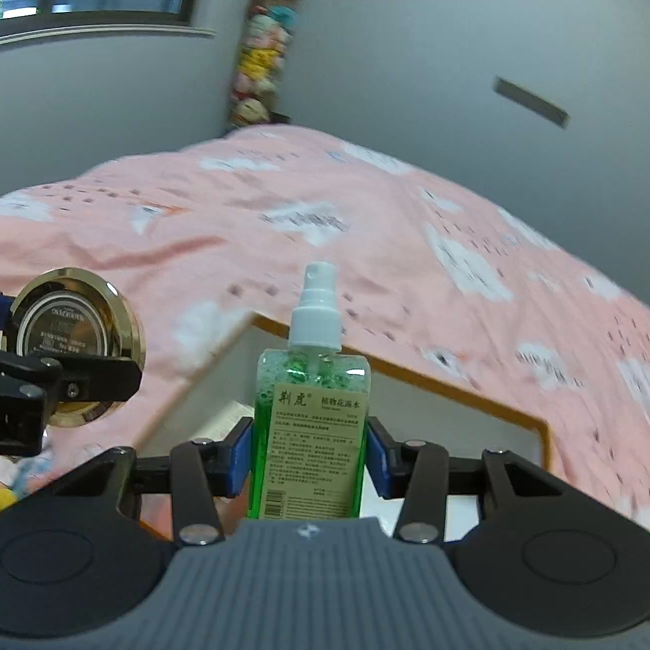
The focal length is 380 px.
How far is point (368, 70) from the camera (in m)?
1.676
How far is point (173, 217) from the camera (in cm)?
59.2
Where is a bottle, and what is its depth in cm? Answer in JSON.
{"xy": [311, 400], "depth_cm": 12.6}
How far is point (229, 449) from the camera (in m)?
0.100
